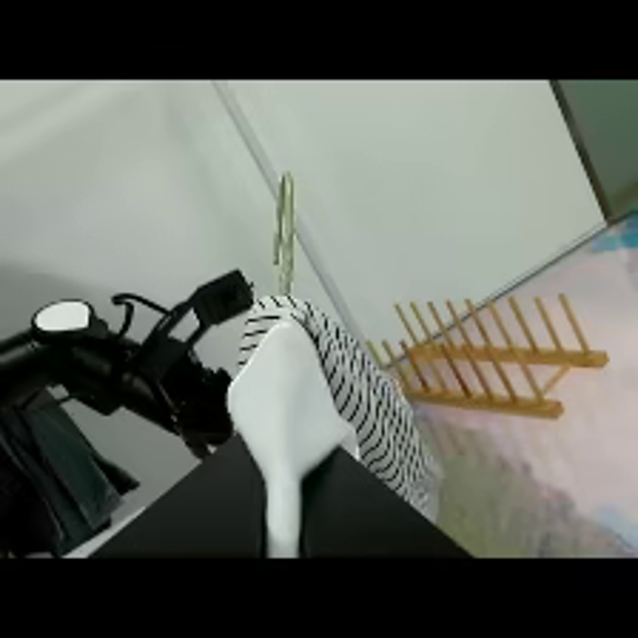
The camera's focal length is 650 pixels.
Input: How far from the camera would you say point (545, 126) is? Report lengths in centimeters. A rough figure will do.
Output: 117
Input: Please determine how far apart point (135, 149) and point (69, 234) are. Report lengths in centimeters. A rough figure will do.
Output: 19
Input: Guess how far point (203, 152) is from the lens. Report lengths in centimeters. A rough figure will do.
Output: 115
Input: Point (573, 340) is how far from the camera? Report lengths in centimeters. A rough figure will do.
Output: 89
Input: Depth estimate for point (69, 234), please. Report lengths in centimeters. A rough figure will do.
Output: 115
Input: what's the real distance point (203, 152) to point (217, 249)
Report lengths in centimeters. A rough figure will do.
Output: 17
Input: Taking depth into account, what's the distance between point (494, 129) and point (573, 340)? Report lengths in centimeters. A rough figure will do.
Output: 46
